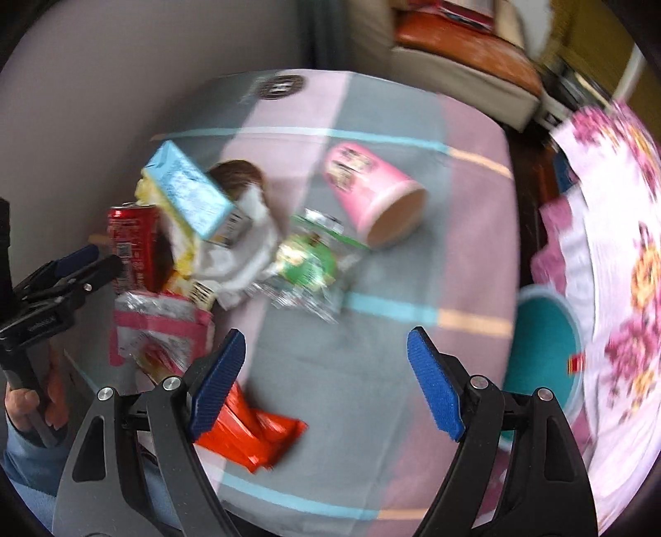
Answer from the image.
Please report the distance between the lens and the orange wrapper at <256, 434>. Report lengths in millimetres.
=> 166 millimetres
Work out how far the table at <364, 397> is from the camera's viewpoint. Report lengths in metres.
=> 0.196 metres
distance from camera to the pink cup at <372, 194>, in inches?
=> 7.5 inches
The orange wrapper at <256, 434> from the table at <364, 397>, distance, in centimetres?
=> 9.6 centimetres
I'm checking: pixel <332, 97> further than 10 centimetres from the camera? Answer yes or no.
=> yes
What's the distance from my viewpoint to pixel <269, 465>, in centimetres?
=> 16.9 centimetres
